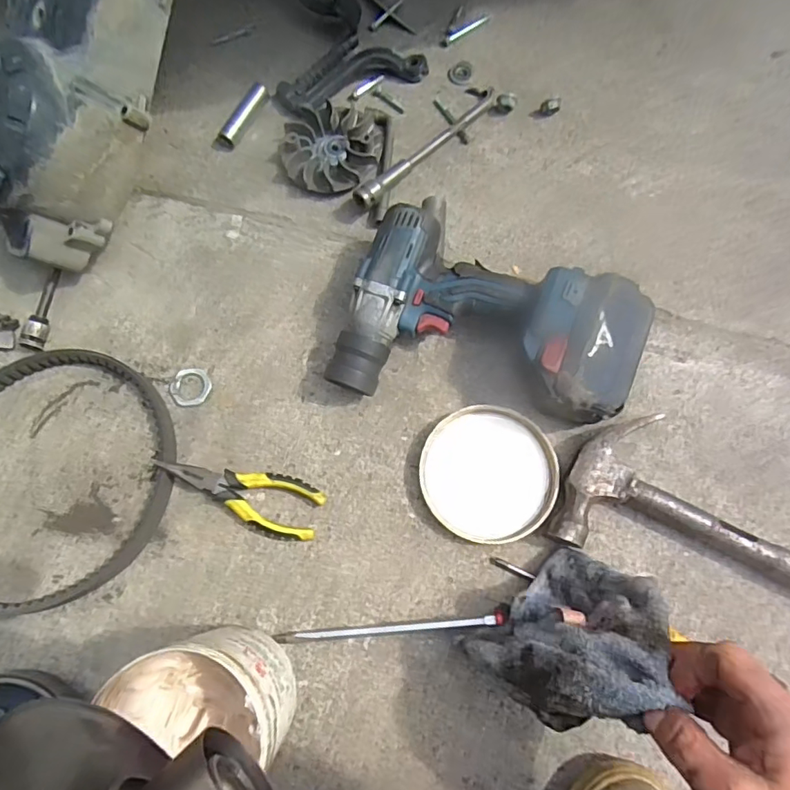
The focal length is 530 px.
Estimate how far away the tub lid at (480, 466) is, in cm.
49.1
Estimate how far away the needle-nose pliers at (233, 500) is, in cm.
48.3
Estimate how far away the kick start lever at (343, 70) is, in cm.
60.5
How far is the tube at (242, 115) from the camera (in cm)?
59.7
